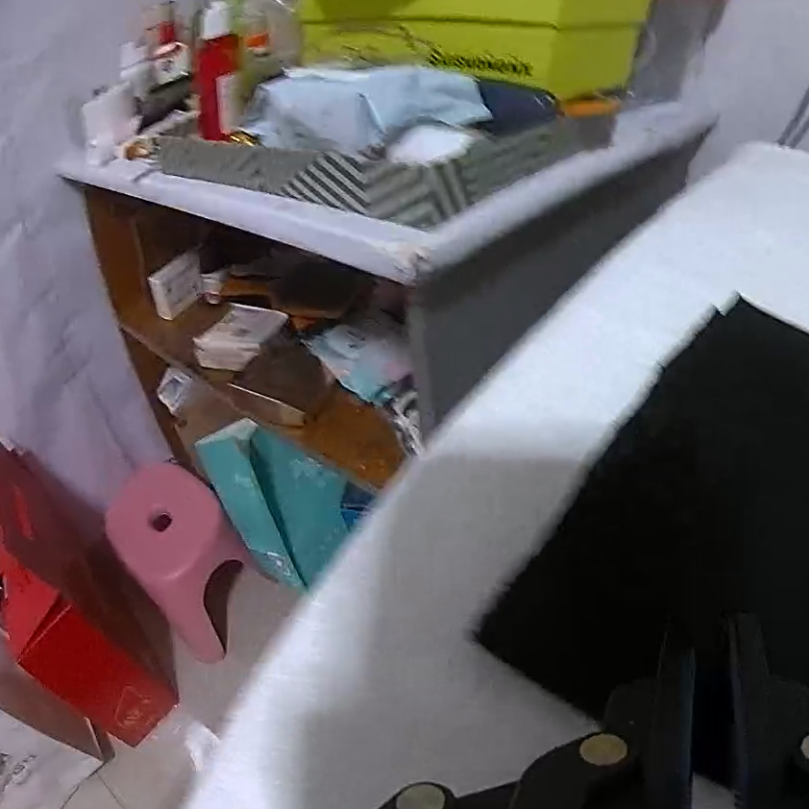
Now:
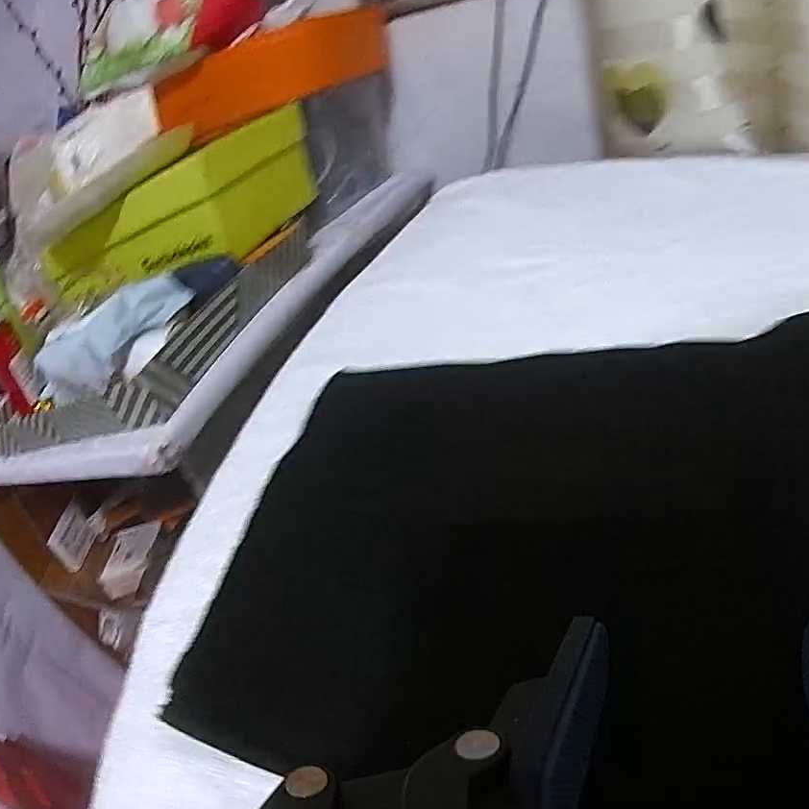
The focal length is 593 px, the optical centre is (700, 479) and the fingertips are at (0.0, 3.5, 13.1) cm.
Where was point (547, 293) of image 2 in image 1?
out of view
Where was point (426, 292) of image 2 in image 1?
[783, 253]
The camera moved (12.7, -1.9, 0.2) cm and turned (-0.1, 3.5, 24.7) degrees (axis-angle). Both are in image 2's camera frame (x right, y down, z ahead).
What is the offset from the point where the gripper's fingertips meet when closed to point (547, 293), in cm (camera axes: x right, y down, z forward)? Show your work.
Same point in image 1: out of view, so can't triangulate
Estimated depth ≈ 28.4 cm
Right of the camera ≈ -7.8 cm
Down from the camera ≈ -9.5 cm
From the fingertips = (right, down, depth) - fingertips = (-7.8, -9.5, 28.4) - (0.0, 3.5, 13.1) = (-7.8, -13.0, 15.3) cm
Between the fingers? no
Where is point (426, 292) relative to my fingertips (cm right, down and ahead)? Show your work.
Same point in image 1: (783, 253)
Lens distortion: too large to triangulate
Estimated depth ≈ 29.4 cm
Right of the camera ≈ -15.3 cm
Down from the camera ≈ -10.5 cm
From the fingertips = (right, down, depth) - fingertips = (-15.3, -10.5, 29.4) - (0.0, 3.5, 13.1) = (-15.3, -14.0, 16.3) cm
Between the fingers? no
